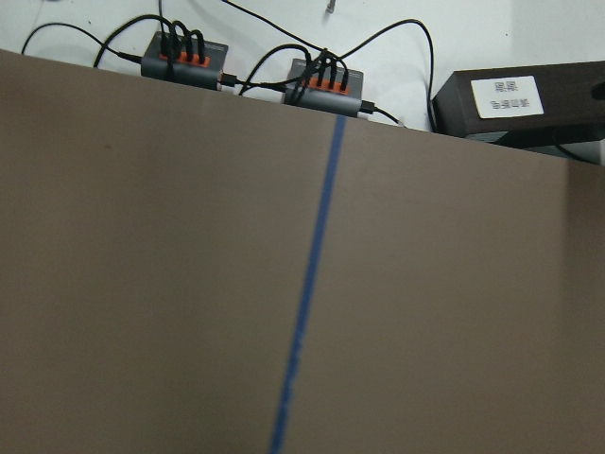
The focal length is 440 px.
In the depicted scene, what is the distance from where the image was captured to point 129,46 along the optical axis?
1.826ft

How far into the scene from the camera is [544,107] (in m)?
0.52

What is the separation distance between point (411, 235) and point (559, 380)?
7.68 inches

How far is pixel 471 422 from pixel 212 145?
0.36 m

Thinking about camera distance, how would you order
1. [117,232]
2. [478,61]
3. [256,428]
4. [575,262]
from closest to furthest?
[256,428], [117,232], [575,262], [478,61]

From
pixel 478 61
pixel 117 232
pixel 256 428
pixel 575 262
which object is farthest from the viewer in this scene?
pixel 478 61

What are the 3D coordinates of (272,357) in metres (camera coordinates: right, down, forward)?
(-0.028, 0.119, 0.392)

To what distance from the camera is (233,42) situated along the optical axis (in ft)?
1.88

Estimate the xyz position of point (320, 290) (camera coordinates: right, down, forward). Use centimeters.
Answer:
(1.6, 6.1, 41.0)

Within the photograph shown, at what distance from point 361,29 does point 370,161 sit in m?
0.25

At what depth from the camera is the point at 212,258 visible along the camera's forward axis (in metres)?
0.41

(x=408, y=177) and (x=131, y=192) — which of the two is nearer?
(x=131, y=192)

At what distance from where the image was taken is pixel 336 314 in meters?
0.41

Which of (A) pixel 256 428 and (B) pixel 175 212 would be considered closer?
(A) pixel 256 428

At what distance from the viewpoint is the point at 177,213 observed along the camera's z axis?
0.41m

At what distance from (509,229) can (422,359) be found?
16.1cm

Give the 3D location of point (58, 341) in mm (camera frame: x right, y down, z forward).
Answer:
(-212, 100, 377)

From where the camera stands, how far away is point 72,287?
388mm

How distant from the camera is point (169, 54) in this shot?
505 millimetres

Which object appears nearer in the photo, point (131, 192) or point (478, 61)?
point (131, 192)

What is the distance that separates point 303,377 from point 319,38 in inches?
17.13

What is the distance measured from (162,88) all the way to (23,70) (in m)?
0.14

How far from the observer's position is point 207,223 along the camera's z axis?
0.41 metres
